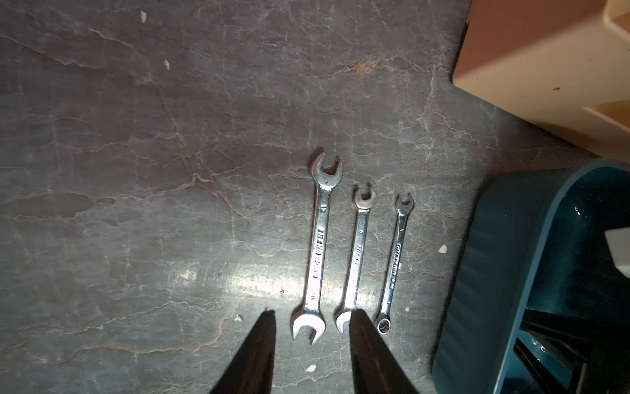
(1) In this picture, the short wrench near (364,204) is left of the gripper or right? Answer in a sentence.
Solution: To bring the tool in line with the short wrench near (364,204), nudge it right.
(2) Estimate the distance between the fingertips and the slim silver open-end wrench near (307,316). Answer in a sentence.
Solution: From the end effector fingertips to the slim silver open-end wrench near (307,316) it is 10.5 centimeters.
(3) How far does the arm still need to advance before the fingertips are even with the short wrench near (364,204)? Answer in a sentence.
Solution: The forward offset of the short wrench near (364,204) from the gripper's fingertips along the gripper's pointing direction is 9.9 centimeters.
